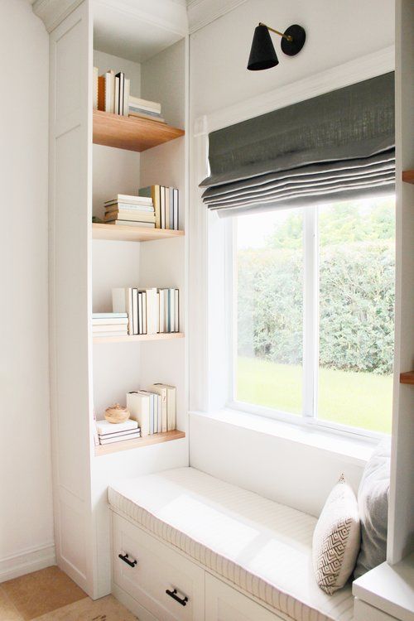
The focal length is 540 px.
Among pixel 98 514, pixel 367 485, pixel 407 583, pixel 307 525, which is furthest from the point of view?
pixel 98 514

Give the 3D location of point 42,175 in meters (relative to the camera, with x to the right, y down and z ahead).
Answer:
(-0.85, -0.69, 2.79)

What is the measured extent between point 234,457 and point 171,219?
1232 mm

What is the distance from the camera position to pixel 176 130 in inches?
108

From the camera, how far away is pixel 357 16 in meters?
2.02

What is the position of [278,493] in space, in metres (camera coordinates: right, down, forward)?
(0.31, 0.79, 2.33)

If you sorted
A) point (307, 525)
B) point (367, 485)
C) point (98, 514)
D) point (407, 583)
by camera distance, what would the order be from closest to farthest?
point (407, 583) < point (367, 485) < point (307, 525) < point (98, 514)

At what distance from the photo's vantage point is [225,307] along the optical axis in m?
2.82

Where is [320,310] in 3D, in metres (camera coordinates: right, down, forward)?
(0.49, 0.00, 2.36)

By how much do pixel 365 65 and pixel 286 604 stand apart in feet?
6.08

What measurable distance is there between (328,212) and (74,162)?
1212 millimetres

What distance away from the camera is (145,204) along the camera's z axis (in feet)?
8.87

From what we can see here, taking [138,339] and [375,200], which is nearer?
[375,200]

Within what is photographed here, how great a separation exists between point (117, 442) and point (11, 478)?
1.92 feet

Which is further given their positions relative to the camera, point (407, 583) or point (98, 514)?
point (98, 514)

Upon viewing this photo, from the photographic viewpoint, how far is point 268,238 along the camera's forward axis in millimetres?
2590

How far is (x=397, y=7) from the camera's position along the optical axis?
1427 mm

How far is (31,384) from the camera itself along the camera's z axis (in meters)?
2.79

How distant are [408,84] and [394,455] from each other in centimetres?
98

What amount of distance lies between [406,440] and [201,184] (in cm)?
162

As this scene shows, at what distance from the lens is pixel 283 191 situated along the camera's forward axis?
229cm

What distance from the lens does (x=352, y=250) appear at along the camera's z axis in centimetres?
222

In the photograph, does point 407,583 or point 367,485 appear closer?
point 407,583
